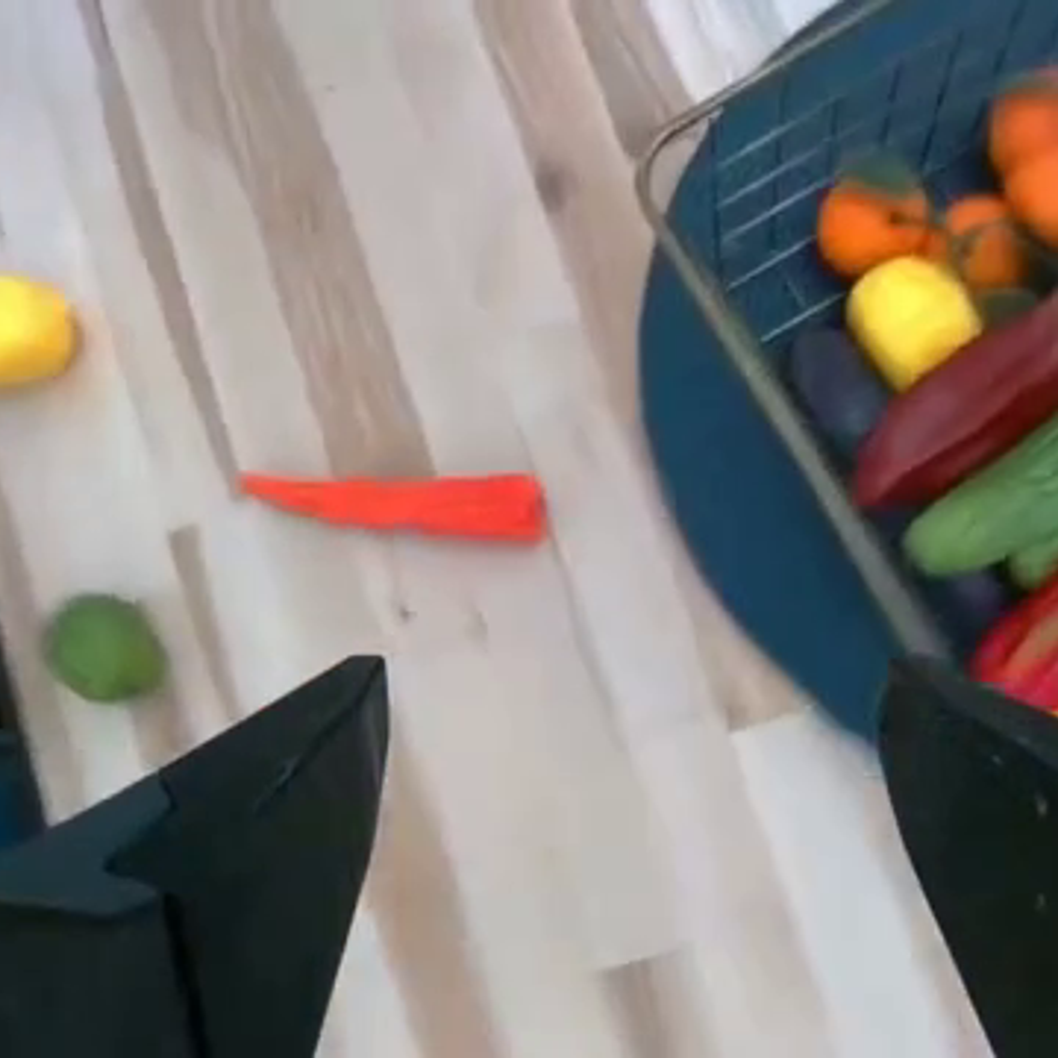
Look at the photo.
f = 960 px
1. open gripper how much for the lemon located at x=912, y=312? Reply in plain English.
4.3 cm, roughly.
